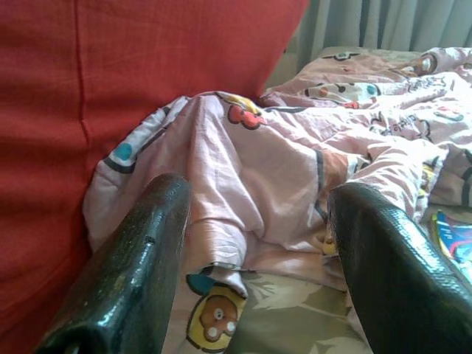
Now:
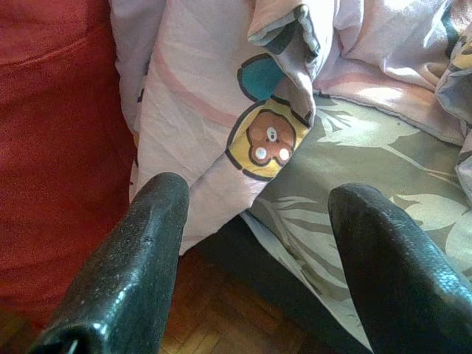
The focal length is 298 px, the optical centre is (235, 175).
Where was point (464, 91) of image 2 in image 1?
[335, 264]
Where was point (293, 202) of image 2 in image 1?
out of view
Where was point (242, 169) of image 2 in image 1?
[201, 348]
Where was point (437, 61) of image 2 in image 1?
[322, 232]
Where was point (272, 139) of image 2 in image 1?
[219, 317]
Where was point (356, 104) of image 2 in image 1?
[275, 274]
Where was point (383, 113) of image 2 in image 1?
[294, 278]
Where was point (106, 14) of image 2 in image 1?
[84, 235]
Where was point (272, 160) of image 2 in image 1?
[222, 334]
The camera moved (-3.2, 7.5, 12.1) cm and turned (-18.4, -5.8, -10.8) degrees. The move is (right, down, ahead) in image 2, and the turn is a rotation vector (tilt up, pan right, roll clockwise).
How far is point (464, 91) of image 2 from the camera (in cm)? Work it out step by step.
Match in image 1: (335, 264)
Lens distortion: small
With the camera's turn undone = (335, 264) rotated by (18.4, 5.8, 10.8) degrees = (354, 187)
Parallax in x = 354 − 464 = -110 px
Pixels from centre = 354 − 235 = 119 px
Depth = (focal length × move right − pixels from centre × move ahead) / parallax = (298 × (-3.2) − 119 × 12.1) / (-110) = (-953.6 − 1439.9) / (-110) = -2393.5 / (-110) = 21.8 cm
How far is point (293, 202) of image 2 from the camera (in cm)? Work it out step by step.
Match in image 1: out of view, so can't triangulate
Estimated depth ≈ 29.1 cm
